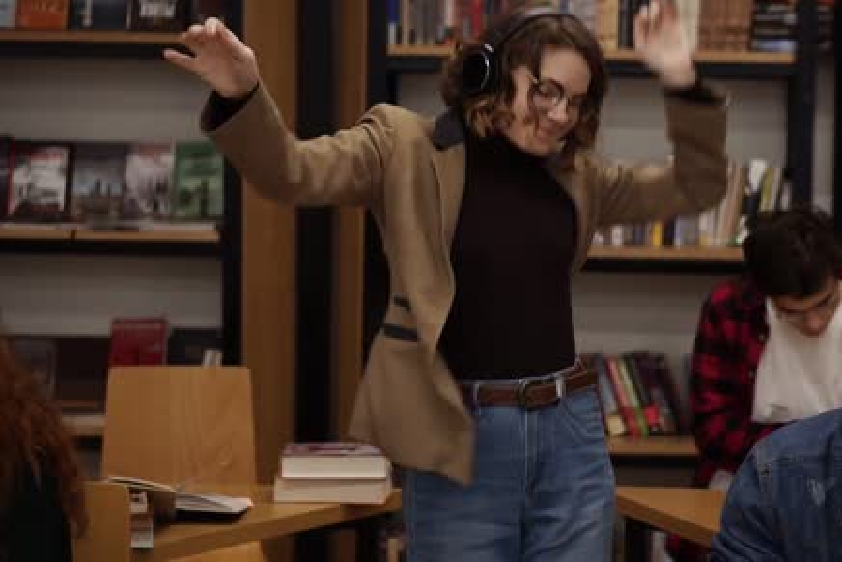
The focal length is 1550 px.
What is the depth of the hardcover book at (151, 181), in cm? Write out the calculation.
Endpoints: (151, 143), (147, 219)
True size ≈ 21.6 cm
Size in the image = √((151 − 147)² + (219 − 143)²) = 76 px
Depth = focal length × true size ÷ size in the image = 1550 × 21.6 ÷ 76 = 440.5 cm
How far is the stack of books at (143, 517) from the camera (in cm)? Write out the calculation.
Endpoints: (141, 492), (143, 550)
True size ≈ 10.5 cm
Size in the image = √((143 − 141)² + (550 − 492)²) = 58 px
Depth = focal length × true size ÷ size in the image = 1550 × 10.5 ÷ 58 = 280.6 cm
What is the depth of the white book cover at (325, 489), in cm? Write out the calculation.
Endpoints: (273, 490), (392, 491)
True size ≈ 24.5 cm
Size in the image = √((392 − 273)² + (491 − 490)²) = 119 px
Depth = focal length × true size ÷ size in the image = 1550 × 24.5 ÷ 119 = 319.1 cm
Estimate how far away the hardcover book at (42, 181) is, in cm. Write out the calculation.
Endpoints: (37, 141), (37, 221)
True size ≈ 22.5 cm
Size in the image = 221 − 141 = 80 px
Depth = focal length × true size ÷ size in the image = 1550 × 22.5 ÷ 80 = 435.9 cm
